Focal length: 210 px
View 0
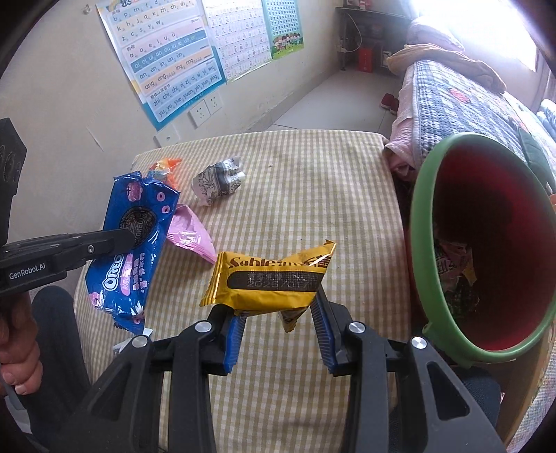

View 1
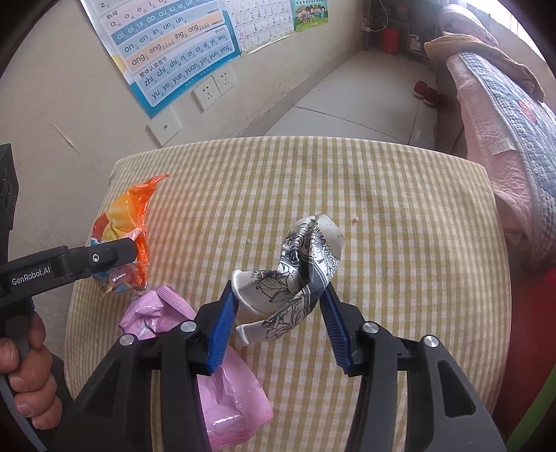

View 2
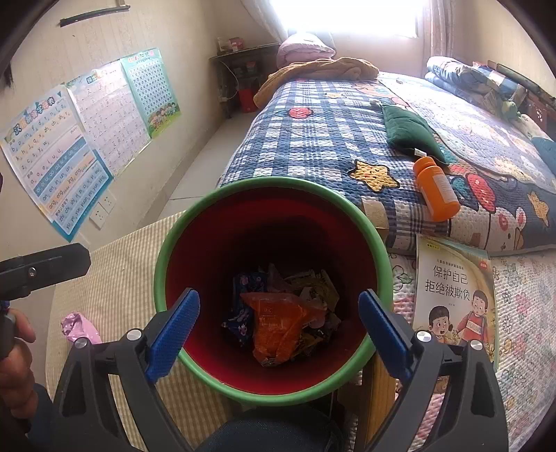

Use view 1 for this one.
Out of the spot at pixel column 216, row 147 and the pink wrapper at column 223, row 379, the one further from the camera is the spot at pixel column 216, row 147.
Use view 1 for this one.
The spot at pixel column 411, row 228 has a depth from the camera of 6 in.
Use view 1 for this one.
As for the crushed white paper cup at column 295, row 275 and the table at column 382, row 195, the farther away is the table.
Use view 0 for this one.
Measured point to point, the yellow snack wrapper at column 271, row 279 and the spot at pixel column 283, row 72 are 55 in apart.
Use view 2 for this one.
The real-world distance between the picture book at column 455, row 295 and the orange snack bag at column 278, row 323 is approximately 12 in.
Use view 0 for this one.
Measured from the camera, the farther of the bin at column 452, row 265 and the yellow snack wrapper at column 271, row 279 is the bin.
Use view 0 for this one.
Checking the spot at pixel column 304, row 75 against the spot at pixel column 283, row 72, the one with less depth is the spot at pixel column 283, row 72.
